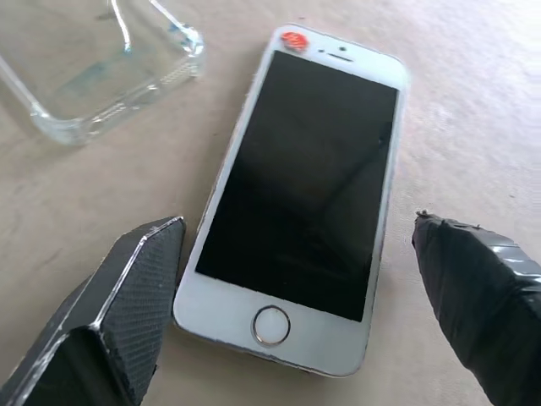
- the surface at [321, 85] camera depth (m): 0.123
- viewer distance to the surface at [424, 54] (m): 0.155
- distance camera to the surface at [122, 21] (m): 0.129
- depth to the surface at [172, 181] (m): 0.110
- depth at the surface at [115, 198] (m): 0.105
